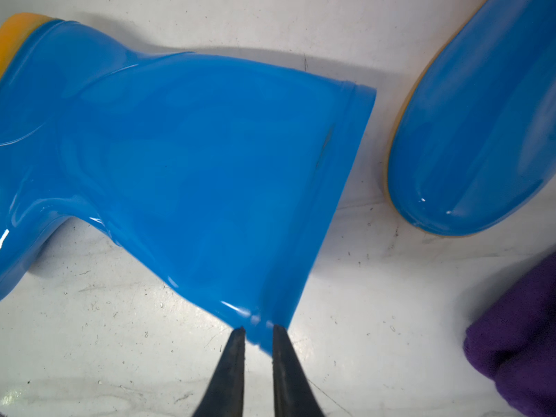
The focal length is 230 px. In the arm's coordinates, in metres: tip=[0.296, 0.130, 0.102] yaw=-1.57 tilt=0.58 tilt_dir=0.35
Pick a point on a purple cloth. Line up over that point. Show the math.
Purple cloth: at (531, 345)
Spot straight below the gripper: (271, 343)
Error right in the picture ≈ 0.134 m
Error up in the picture ≈ -0.014 m
Picture right, in the arm's axes = (cos(yaw), sin(yaw)) = (cos(-1.57), sin(-1.57)) = (0.001, -1.000)
Picture up, in the arm's axes = (-sin(yaw), cos(yaw)) = (1.000, 0.001)
Move = error right × picture right + error up × picture up = 0.134 × (0.001, -1.000) + (-0.014) × (1.000, 0.001) = (-0.014, -0.134) m
Target = tip + move = (0.296, 0.130) + (-0.014, -0.134) = (0.282, -0.004) m
Distance to move = √((-0.014)² + (-0.134)²) = 0.135 m
Lined up before the move (within 0.02 m)? 0.135 ≥ 0.02, so no
